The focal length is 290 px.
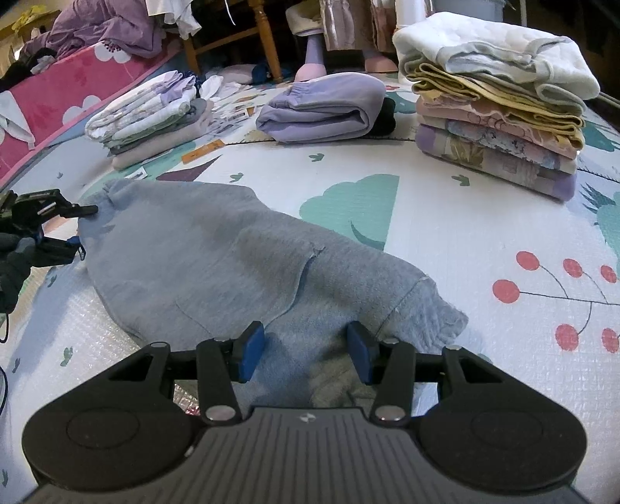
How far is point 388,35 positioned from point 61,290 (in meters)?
1.007

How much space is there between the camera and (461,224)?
237 millimetres

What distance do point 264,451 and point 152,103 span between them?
2.090ft

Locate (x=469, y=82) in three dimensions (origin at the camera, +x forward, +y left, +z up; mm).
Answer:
(206, -157, 172)

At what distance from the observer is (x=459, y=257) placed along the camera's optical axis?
21.2 centimetres

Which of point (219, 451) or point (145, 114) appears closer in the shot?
point (219, 451)

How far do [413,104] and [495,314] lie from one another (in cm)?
47.6

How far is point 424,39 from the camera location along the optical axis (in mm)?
207

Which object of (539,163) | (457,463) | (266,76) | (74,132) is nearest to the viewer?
(457,463)

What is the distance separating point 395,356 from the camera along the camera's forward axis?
0.082 metres

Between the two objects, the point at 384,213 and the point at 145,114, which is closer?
the point at 384,213

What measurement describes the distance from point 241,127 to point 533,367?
0.607m

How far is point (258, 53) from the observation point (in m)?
1.130

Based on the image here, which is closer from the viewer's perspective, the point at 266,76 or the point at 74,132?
the point at 74,132

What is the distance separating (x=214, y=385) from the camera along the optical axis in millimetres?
67

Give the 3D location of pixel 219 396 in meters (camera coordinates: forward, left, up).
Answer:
(0.062, 0.021, -0.032)

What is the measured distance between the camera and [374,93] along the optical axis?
1.228 feet

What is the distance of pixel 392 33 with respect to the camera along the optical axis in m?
0.642

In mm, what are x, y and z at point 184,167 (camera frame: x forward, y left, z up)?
(457, 214, 165)

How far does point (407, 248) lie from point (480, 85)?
18.7 cm

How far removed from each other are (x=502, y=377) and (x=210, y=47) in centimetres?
122.7

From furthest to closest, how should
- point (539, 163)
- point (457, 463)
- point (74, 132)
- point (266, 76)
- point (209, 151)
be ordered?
point (266, 76)
point (74, 132)
point (209, 151)
point (539, 163)
point (457, 463)

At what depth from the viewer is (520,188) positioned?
256mm
